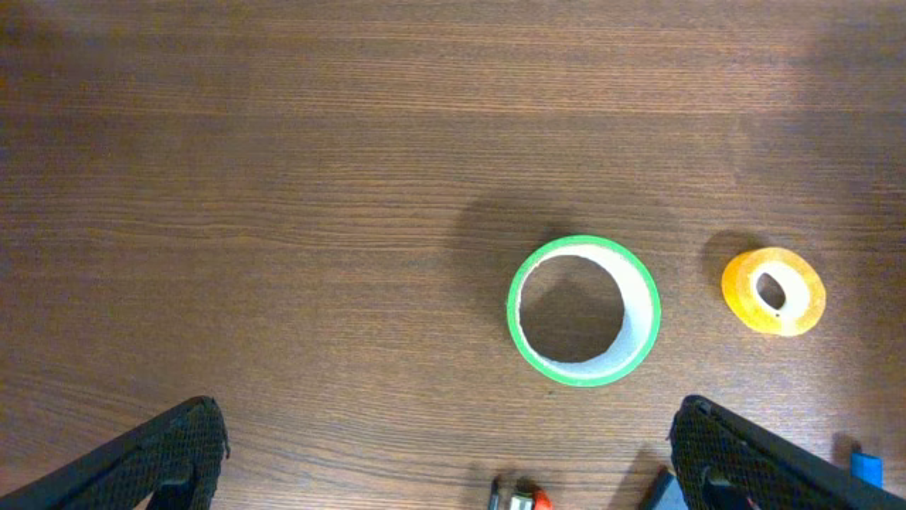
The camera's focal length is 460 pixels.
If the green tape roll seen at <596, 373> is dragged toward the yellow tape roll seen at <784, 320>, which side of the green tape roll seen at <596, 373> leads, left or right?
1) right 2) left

1

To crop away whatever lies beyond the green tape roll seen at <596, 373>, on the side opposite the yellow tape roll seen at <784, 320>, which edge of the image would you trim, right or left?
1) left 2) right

1

